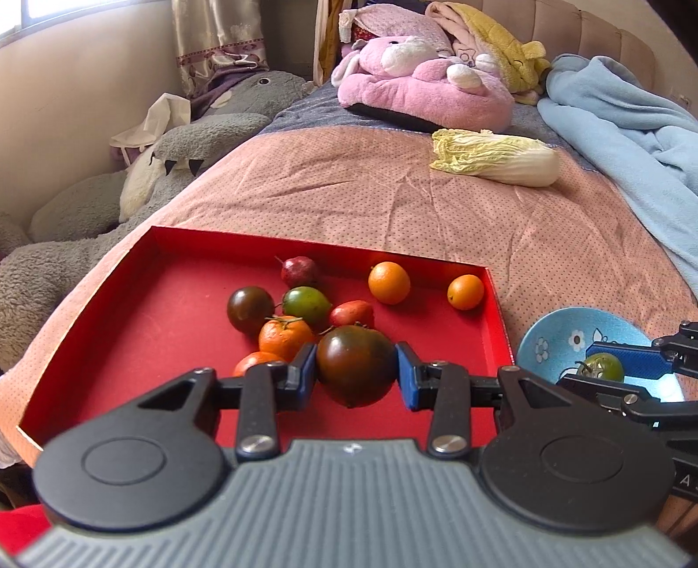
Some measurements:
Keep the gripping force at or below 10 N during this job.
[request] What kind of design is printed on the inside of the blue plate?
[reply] Floral
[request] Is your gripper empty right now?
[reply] No, it's holding something.
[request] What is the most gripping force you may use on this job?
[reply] I may use at most 10 N of gripping force.
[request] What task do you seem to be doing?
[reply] Sorting or moving produce
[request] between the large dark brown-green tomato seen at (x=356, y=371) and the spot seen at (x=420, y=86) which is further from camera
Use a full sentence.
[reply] Between the large dark brown-green tomato seen at (x=356, y=371) and the spot seen at (x=420, y=86), the one lying at greater depth is the spot seen at (x=420, y=86).
